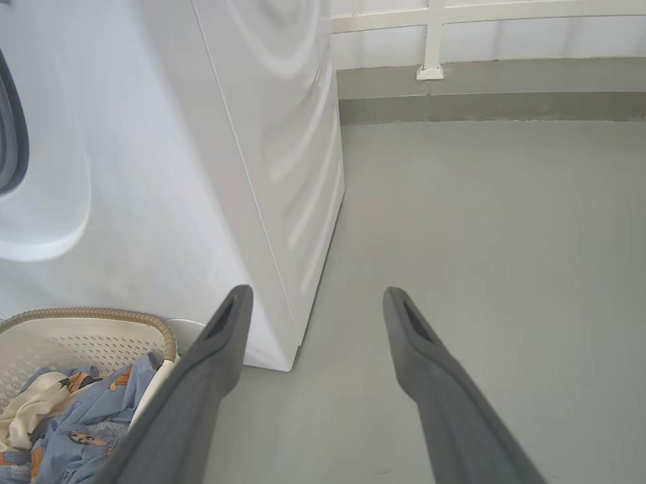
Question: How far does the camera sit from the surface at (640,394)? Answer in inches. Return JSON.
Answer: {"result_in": 15.0}

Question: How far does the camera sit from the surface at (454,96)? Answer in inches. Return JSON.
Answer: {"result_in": 33.4}

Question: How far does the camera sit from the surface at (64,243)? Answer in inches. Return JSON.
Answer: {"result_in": 12.9}

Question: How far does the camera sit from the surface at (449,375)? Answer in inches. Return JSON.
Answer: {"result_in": 3.1}

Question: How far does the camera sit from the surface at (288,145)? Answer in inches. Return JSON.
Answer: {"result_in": 14.0}

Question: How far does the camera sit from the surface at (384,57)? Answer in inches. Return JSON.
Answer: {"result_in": 38.8}

